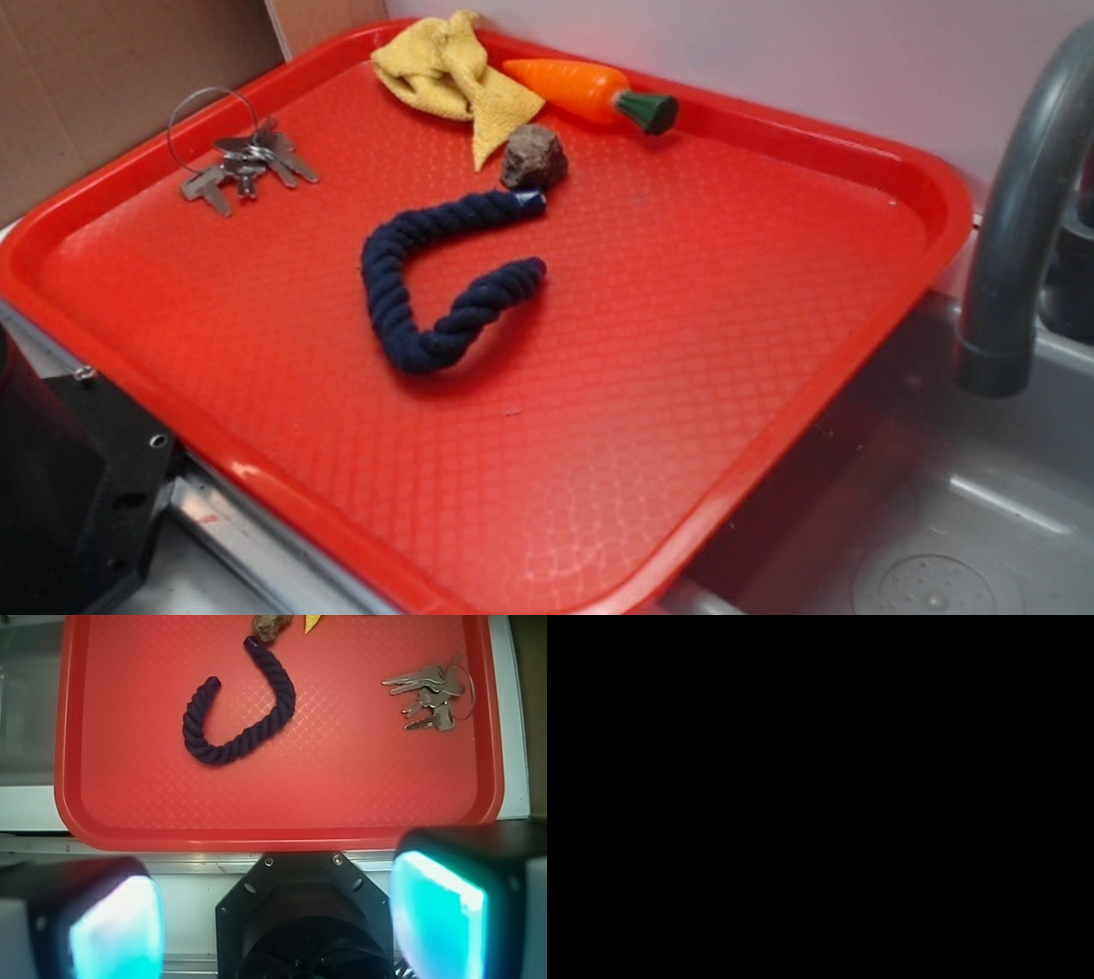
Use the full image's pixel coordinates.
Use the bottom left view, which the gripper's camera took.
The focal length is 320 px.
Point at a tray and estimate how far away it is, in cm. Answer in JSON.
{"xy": [275, 809], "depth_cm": 29.6}
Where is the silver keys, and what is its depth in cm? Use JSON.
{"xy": [429, 697], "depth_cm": 30.3}
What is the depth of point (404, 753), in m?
0.302
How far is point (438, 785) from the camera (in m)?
0.302
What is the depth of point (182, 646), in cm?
30.5
